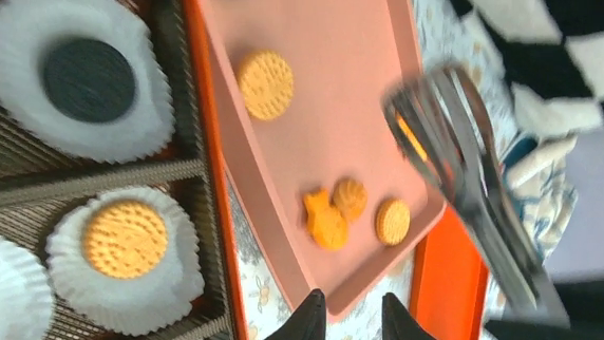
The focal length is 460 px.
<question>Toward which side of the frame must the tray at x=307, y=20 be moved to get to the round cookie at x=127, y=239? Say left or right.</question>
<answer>left</answer>
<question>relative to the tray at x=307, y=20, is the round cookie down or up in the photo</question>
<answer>down</answer>
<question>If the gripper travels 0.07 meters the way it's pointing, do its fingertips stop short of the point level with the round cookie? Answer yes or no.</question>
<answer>Yes</answer>
